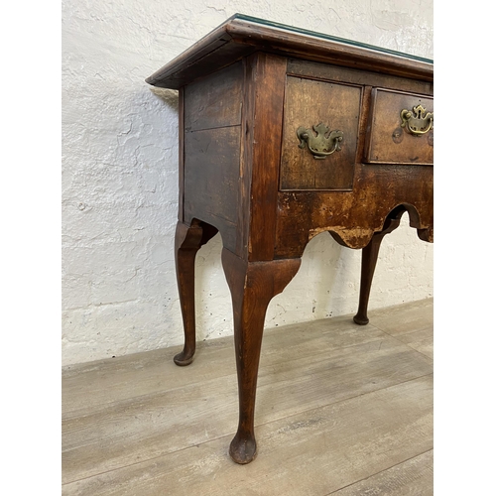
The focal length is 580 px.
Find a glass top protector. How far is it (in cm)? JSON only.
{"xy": [327, 38], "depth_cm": 122.4}
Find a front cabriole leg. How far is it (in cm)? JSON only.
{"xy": [250, 333], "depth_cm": 130.9}
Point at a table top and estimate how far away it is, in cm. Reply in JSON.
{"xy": [283, 44], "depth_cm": 116.0}
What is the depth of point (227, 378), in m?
1.699
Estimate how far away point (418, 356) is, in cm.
190.4
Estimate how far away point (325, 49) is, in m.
1.200
